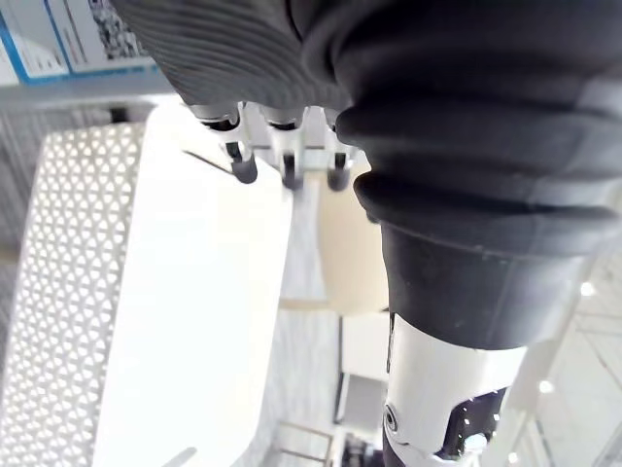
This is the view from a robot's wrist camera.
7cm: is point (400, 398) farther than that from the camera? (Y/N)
Y.

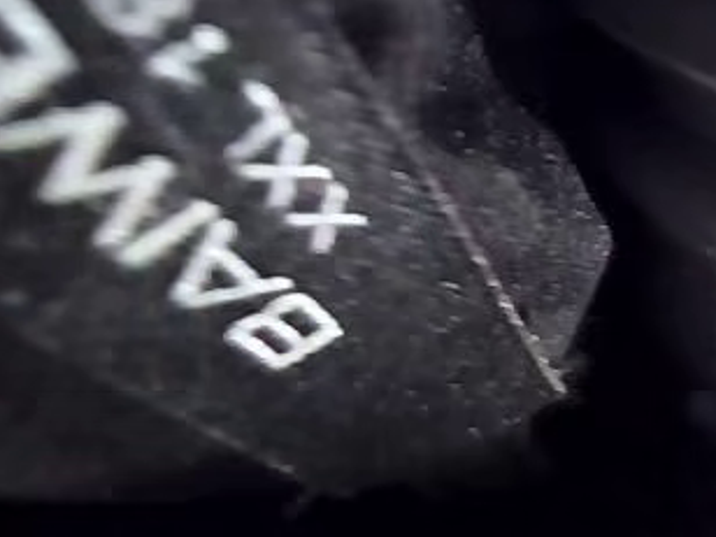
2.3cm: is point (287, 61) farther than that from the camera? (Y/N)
Y.

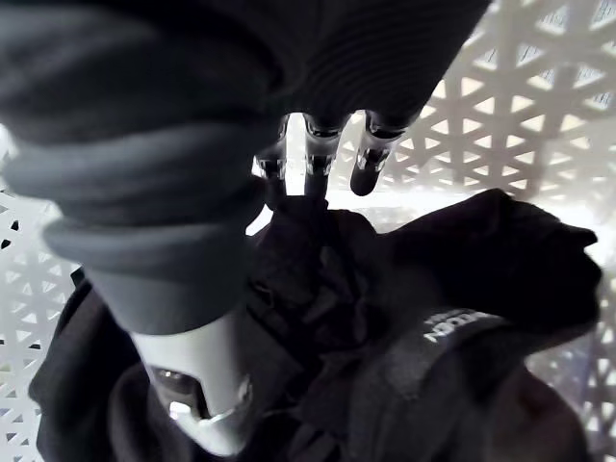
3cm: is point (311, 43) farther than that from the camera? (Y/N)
Y.

